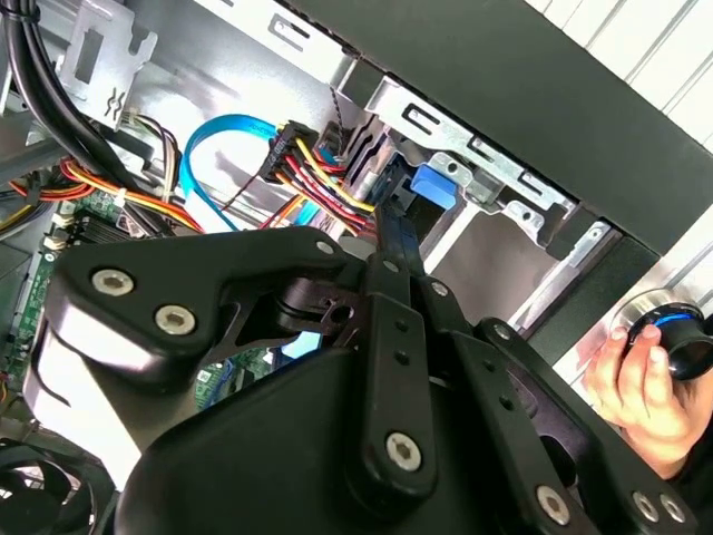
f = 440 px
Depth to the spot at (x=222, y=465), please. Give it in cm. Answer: 5.8 cm
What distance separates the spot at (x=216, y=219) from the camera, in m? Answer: 0.136 m
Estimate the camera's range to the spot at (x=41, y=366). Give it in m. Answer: 0.075 m
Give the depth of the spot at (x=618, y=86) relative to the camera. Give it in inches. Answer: 5.3 in
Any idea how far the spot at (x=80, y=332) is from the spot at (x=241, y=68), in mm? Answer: 261 mm
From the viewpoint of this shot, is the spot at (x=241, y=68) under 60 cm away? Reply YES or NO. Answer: YES
